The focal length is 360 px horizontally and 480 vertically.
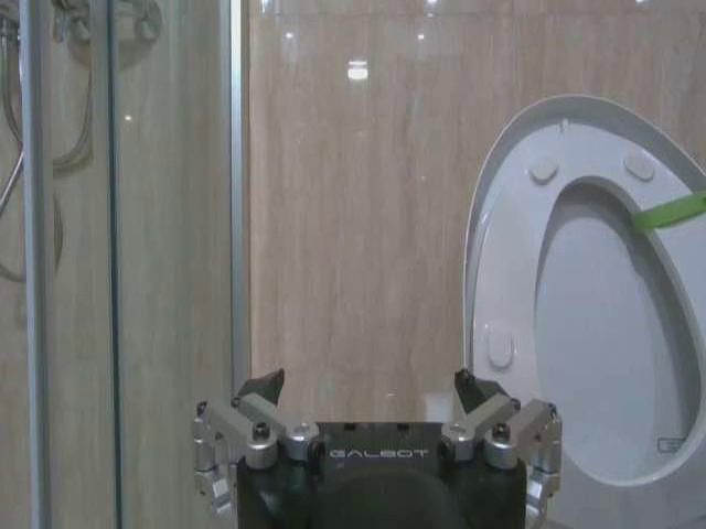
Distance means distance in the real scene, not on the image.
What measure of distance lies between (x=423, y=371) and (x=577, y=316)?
32.1 cm

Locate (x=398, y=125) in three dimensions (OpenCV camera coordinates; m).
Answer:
(0.095, -0.230, 0.771)

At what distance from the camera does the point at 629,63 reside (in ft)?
2.521

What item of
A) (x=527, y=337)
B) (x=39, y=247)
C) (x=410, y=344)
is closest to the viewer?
(x=39, y=247)

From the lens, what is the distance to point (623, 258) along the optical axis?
0.508 meters

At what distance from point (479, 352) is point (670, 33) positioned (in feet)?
2.505

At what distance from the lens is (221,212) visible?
680mm

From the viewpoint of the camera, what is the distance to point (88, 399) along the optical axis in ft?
1.172

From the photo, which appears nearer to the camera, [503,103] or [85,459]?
[85,459]

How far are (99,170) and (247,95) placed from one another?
1.411ft

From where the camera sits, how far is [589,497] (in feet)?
1.315

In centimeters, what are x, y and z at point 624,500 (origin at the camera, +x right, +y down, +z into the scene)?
(30.1, 19.4, 39.5)

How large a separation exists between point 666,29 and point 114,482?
1.153m

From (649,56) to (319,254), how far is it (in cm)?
77.7

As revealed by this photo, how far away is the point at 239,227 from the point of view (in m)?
0.715

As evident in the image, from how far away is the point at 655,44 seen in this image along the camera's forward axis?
766 mm

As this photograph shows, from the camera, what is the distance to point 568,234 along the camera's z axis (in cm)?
52.1

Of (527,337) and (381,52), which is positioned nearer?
(527,337)

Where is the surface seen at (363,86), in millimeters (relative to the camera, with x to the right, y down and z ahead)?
(19, -292, 770)

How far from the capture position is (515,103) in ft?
2.545

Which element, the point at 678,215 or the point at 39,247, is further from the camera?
the point at 678,215

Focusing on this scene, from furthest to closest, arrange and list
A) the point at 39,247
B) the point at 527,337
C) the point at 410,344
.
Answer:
the point at 410,344, the point at 527,337, the point at 39,247

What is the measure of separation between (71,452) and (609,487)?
1.839 feet
